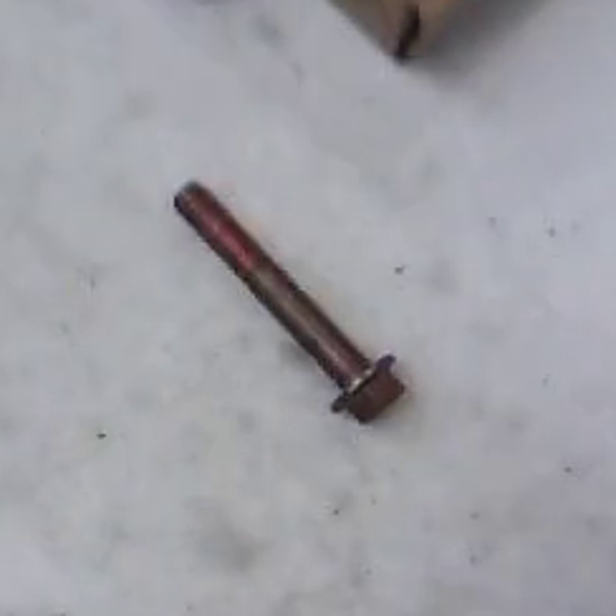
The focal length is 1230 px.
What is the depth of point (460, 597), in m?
0.307
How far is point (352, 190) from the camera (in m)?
0.306
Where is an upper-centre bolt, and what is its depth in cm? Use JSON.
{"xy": [289, 301], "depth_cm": 29.7}
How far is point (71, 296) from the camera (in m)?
0.306
